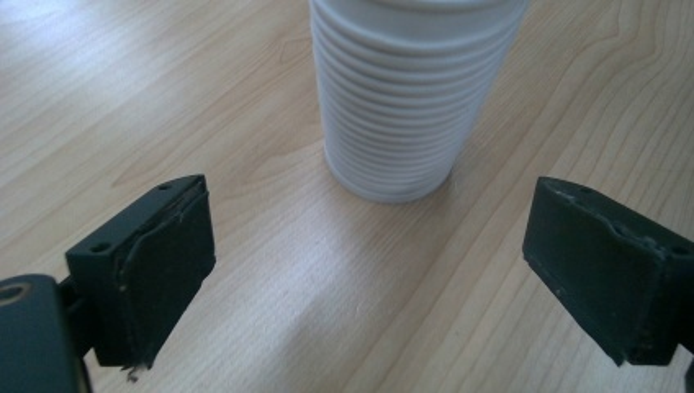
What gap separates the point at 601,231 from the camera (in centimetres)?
7.3

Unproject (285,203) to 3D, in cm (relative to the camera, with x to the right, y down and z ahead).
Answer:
(-3.2, 0.4, 18.5)

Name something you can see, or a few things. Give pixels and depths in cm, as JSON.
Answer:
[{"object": "cups", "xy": [410, 99], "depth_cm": 11.6}]

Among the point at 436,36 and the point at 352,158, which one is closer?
the point at 436,36

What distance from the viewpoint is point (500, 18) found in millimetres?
101

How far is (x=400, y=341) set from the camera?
0.154 metres

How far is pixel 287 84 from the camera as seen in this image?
223mm

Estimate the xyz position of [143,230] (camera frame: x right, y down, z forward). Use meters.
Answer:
(-0.041, 0.007, 0.070)

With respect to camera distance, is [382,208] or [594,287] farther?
[382,208]

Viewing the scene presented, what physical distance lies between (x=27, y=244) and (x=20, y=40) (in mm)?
163

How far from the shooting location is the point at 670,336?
0.065 metres

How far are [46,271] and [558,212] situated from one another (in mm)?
215

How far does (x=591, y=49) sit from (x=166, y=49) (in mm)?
286

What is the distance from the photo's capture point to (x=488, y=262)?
169mm

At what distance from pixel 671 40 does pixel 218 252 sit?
12.58 inches

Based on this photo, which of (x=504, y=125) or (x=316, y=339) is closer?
(x=316, y=339)

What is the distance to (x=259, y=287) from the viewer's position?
6.50 inches

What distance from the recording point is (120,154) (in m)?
0.201
